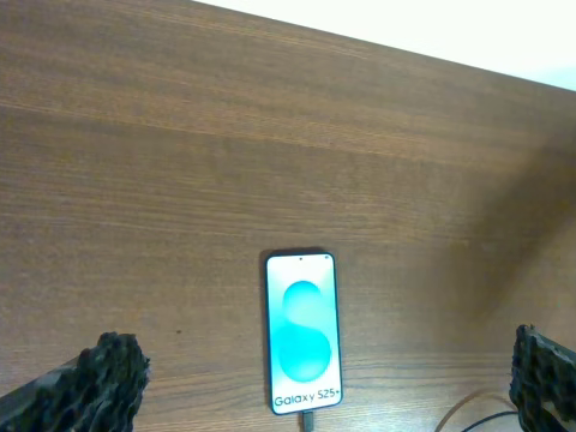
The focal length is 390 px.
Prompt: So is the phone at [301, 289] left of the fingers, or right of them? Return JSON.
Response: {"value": "left"}

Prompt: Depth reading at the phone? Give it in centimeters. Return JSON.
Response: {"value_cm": 40.9}

